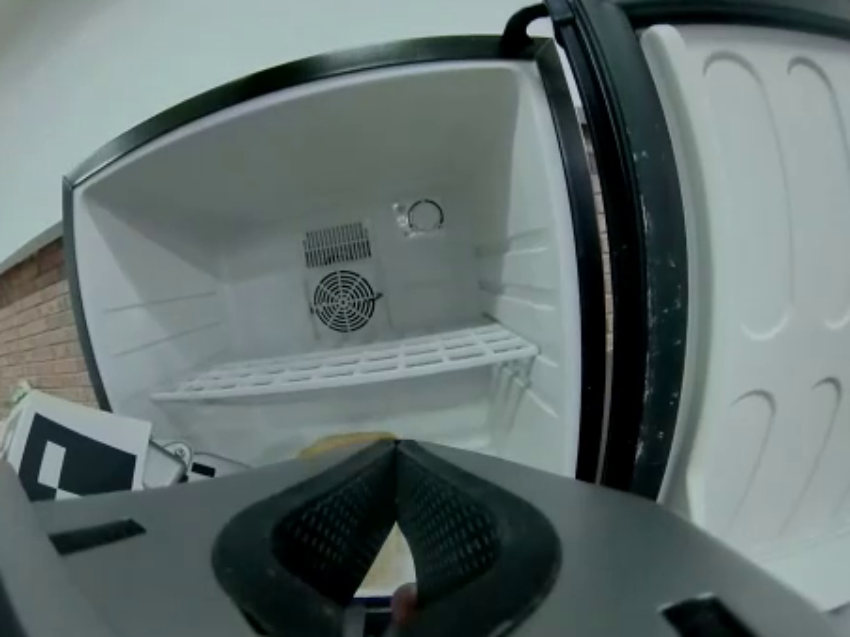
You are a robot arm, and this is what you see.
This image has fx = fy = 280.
The real width of the fan grille at (345, 297) is roughly 3 inches.
The z-distance from the camera to the fan grille at (345, 297) is 15 inches.
